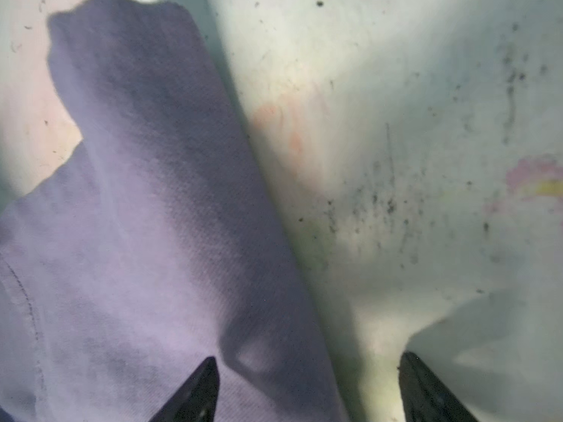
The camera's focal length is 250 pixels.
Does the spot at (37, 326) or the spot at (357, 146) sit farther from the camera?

spot at (37, 326)

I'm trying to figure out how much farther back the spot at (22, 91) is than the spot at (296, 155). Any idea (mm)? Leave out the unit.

111

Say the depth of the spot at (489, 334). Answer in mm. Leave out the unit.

76

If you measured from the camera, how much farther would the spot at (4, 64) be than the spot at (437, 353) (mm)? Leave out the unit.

138

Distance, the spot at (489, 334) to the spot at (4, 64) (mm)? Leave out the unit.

352

